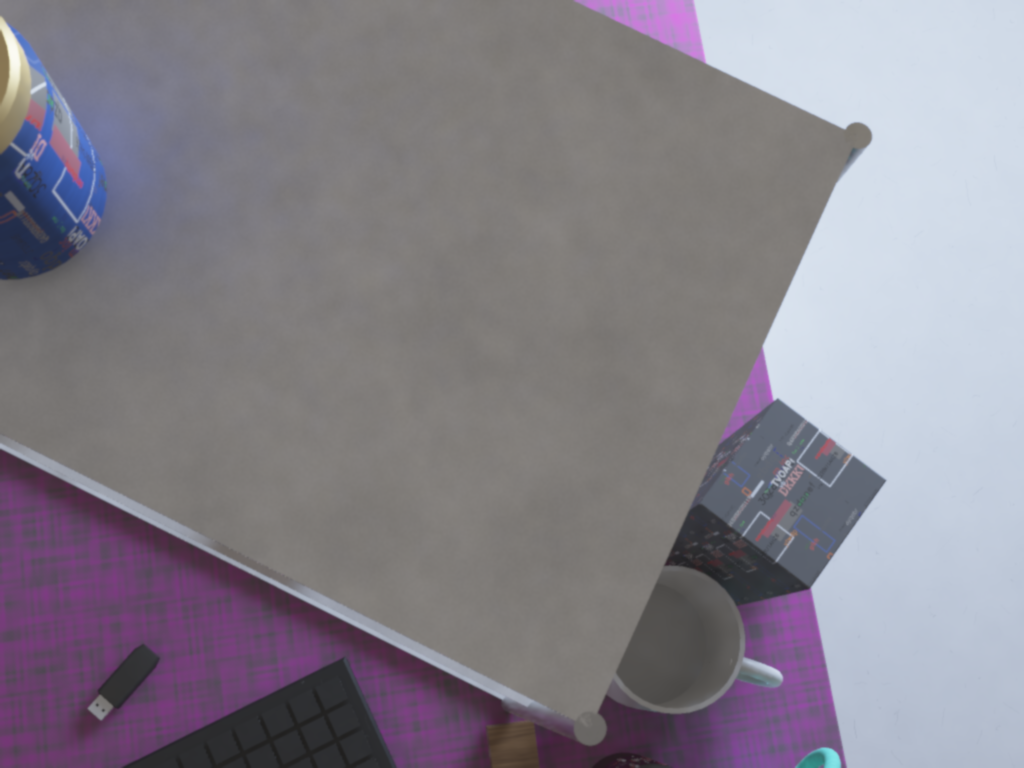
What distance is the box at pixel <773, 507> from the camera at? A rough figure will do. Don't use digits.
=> sixty-nine centimetres
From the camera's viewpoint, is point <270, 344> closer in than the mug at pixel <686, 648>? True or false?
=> true
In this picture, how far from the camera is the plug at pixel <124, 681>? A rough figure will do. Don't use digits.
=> eighty-two centimetres
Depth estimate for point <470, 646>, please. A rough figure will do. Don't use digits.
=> forty-four centimetres
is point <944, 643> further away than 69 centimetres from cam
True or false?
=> true
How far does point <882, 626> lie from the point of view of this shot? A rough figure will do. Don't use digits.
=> one hundred sixty-four centimetres
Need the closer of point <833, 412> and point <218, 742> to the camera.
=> point <218, 742>
